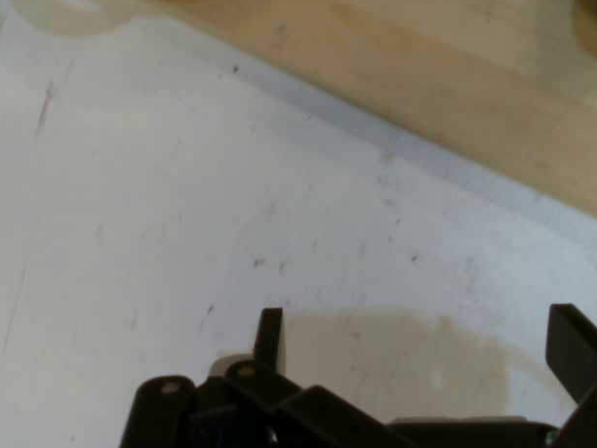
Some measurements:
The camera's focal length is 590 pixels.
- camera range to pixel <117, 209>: 39 cm
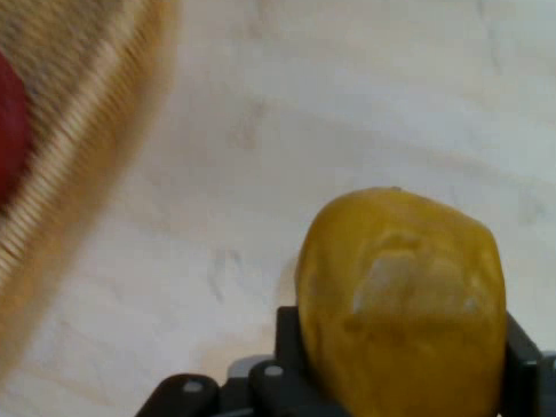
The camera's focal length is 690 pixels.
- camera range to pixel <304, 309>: 16 cm
